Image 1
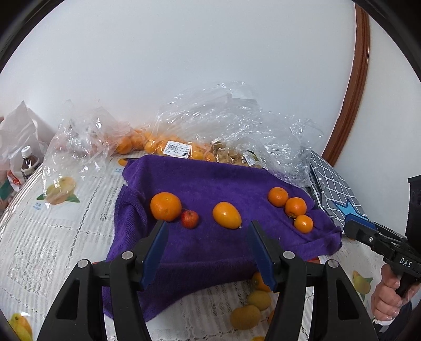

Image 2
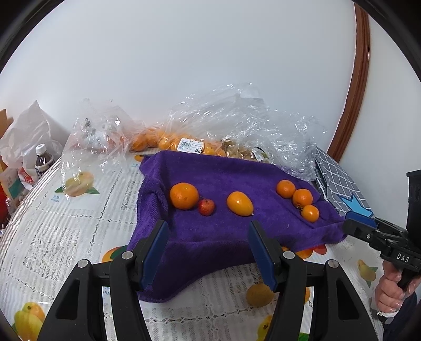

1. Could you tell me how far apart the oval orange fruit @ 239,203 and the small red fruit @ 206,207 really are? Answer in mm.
roughly 49 mm
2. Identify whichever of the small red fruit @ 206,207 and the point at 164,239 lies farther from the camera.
the small red fruit @ 206,207
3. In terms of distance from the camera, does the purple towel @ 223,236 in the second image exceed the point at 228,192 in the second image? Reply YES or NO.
NO
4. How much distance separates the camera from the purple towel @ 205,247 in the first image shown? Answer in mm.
roughly 185 mm
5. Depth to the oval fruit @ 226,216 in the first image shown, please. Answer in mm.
roughly 208 mm
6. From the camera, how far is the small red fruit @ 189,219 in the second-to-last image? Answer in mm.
roughly 196 mm
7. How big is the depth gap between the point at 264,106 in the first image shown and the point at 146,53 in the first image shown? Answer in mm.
roughly 154 mm
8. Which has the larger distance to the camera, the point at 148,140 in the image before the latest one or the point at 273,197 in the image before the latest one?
the point at 148,140 in the image before the latest one
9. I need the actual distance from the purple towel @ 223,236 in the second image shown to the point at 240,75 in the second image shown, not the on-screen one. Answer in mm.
roughly 429 mm
